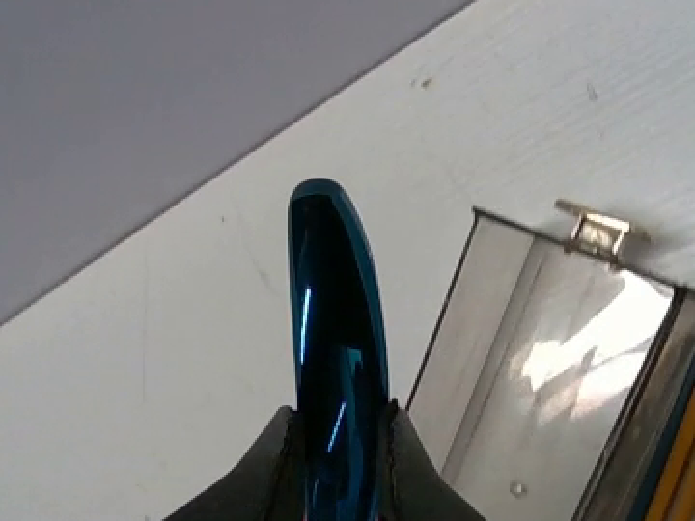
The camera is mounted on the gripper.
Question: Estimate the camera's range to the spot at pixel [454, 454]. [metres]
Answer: I'd estimate 0.34 metres.

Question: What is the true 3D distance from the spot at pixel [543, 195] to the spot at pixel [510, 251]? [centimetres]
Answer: About 3 centimetres.

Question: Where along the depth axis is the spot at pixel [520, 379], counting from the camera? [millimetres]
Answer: It's 330 millimetres away.

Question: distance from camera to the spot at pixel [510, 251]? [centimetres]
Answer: The spot at pixel [510, 251] sits about 34 centimetres away.

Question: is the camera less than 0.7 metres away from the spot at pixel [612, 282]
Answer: yes

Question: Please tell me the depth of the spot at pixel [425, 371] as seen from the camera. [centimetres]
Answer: 36 centimetres or so.

